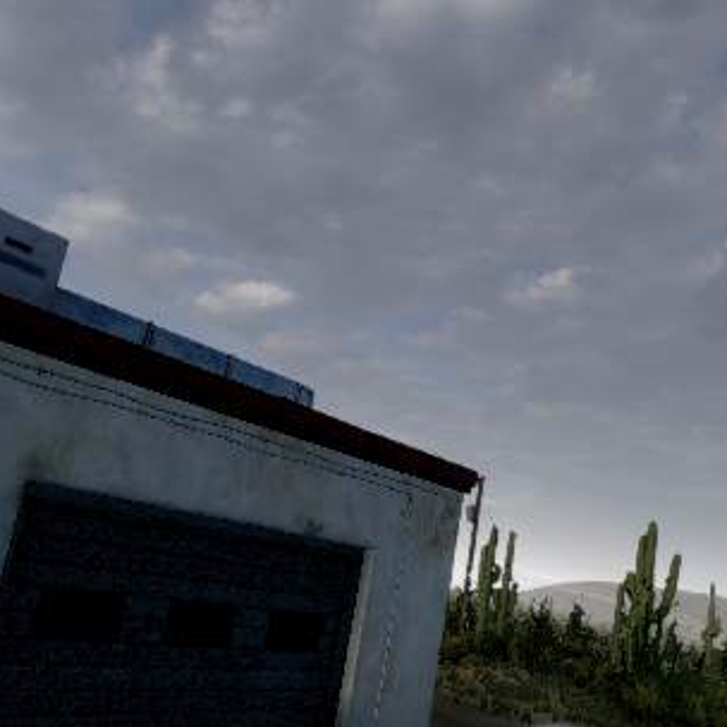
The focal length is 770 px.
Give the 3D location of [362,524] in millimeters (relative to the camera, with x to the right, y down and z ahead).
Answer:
(-26, 1537, 7173)

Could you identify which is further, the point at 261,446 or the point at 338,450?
the point at 338,450

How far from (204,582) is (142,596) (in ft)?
1.90

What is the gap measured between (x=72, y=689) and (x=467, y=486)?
15.4ft

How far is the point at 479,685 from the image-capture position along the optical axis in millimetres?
28704

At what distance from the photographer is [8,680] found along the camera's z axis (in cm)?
471

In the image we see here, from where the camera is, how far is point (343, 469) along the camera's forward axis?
697 centimetres

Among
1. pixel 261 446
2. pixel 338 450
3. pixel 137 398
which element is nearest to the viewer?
pixel 137 398

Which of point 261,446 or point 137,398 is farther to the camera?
point 261,446

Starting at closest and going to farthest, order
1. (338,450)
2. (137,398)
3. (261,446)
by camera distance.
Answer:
(137,398), (261,446), (338,450)

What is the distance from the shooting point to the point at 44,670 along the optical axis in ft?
16.0

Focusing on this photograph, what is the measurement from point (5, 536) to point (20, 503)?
0.71ft

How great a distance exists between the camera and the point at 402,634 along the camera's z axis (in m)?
7.61

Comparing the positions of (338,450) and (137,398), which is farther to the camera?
(338,450)

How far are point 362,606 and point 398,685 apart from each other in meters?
1.02

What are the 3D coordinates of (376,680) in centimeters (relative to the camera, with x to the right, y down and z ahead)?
(11, 306, 729)

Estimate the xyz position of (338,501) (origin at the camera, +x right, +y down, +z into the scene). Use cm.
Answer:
(-24, 127, 692)

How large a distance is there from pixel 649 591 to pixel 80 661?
33242 mm

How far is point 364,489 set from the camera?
7.21 metres

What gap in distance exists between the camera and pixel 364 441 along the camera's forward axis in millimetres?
7095

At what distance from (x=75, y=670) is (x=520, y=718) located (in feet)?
67.9

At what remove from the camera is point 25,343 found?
4631mm

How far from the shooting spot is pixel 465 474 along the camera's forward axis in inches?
330
